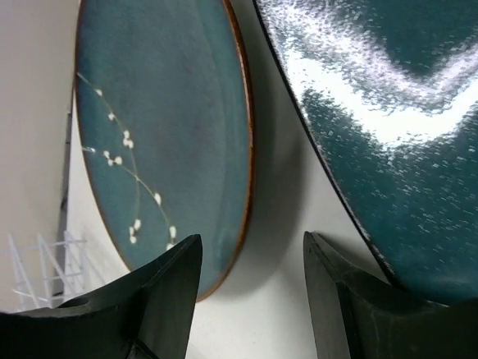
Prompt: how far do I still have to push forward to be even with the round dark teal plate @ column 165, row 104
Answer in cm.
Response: about 9.7 cm

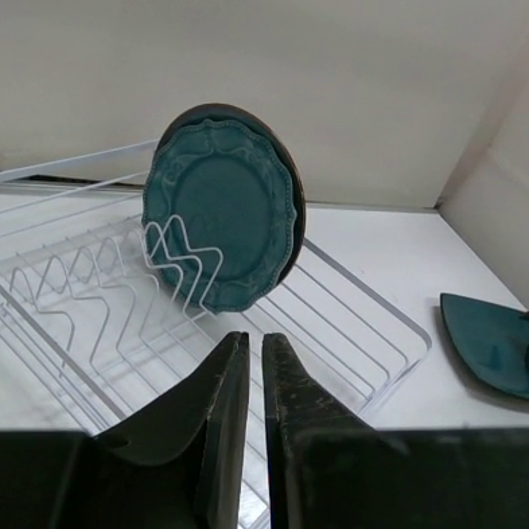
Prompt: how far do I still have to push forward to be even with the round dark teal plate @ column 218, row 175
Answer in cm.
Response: about 35.7 cm

